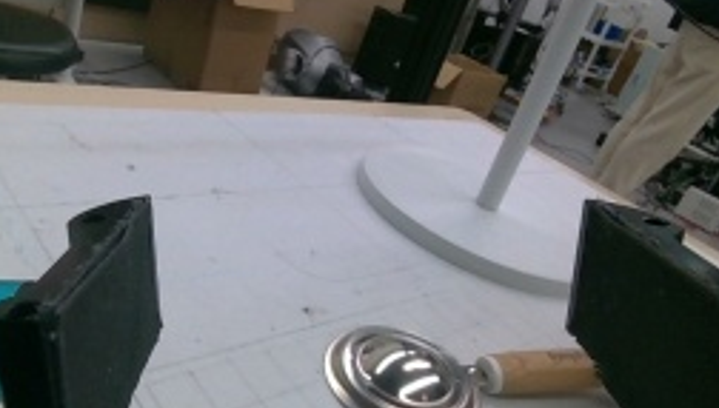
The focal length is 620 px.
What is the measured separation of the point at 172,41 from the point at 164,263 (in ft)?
7.54

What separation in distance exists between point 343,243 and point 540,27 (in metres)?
3.78

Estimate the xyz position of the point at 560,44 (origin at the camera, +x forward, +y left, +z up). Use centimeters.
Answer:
(44.5, -13.9, 11.2)

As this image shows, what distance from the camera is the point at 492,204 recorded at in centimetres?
49.6

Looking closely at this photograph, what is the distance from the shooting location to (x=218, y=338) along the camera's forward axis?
269 mm

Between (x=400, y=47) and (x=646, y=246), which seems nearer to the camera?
(x=646, y=246)

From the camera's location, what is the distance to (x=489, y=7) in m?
3.71

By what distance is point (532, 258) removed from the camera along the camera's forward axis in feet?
1.44

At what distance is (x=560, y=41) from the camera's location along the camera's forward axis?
0.45 meters

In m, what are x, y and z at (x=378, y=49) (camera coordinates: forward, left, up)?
(3.340, -0.092, 0.826)

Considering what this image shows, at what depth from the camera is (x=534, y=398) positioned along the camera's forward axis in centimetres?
31.5

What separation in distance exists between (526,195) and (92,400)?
52.5 cm

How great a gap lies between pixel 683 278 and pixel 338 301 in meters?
0.26

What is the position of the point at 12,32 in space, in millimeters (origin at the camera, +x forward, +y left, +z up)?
(1118, 661, 327)

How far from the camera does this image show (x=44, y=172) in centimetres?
33.8

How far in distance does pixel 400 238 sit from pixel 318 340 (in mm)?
147

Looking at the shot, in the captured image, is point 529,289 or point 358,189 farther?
point 358,189

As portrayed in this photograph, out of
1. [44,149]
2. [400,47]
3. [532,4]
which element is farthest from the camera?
[532,4]

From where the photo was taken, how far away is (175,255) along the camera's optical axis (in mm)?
313

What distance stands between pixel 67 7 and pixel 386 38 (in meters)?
1.83

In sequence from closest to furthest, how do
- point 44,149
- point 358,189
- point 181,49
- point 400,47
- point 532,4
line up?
point 44,149, point 358,189, point 181,49, point 400,47, point 532,4

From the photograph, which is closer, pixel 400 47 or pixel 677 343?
pixel 677 343

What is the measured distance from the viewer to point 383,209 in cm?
44.3
